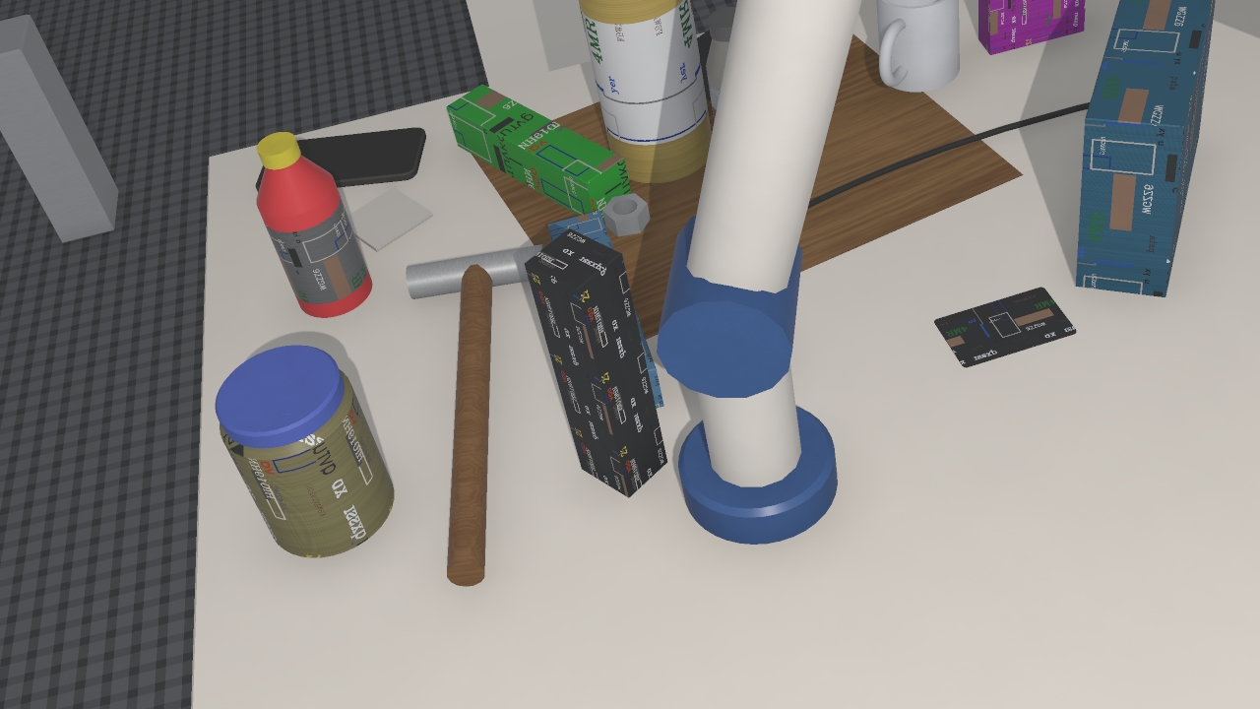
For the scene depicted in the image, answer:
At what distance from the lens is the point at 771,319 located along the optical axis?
82.2 centimetres

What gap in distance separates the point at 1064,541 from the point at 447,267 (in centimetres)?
52.0

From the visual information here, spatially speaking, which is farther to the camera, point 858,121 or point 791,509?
point 858,121

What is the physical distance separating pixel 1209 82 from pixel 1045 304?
0.999 feet

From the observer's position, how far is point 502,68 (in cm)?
245.4

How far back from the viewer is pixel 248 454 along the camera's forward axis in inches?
36.91

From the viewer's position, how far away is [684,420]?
1.04 metres

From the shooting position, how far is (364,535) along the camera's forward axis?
3.286ft

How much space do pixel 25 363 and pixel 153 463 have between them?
1.292ft

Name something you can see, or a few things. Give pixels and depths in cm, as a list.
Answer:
- card [1004, 327]: 105.8 cm
- bottle [310, 229]: 113.3 cm

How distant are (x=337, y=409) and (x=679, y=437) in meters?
0.24

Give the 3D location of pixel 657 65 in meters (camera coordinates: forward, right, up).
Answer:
(1.170, 0.021, 0.228)

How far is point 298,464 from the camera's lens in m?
0.94

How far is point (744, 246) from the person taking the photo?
80.4cm

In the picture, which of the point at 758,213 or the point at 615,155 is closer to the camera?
the point at 758,213

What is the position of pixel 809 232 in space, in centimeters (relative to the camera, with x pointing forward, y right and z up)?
(116.9, 14.2, 9.6)

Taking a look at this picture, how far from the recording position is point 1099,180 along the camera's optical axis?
1.00 m
